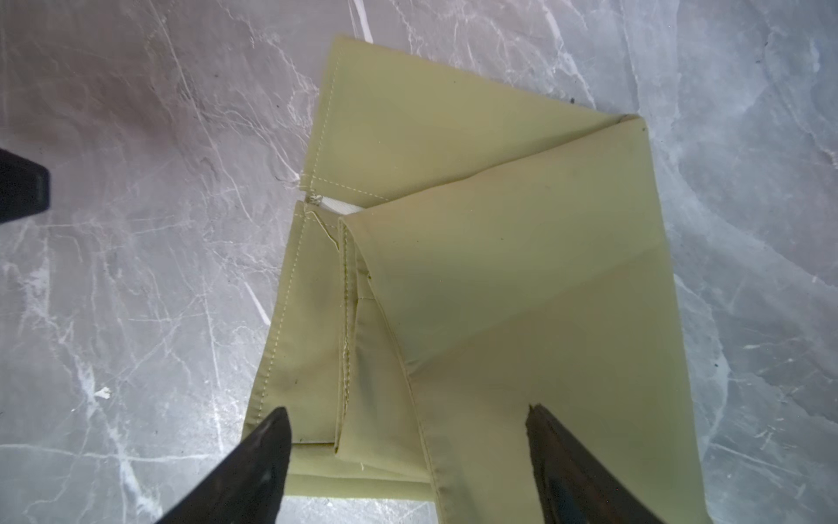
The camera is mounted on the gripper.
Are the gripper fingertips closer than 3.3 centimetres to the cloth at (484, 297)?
No
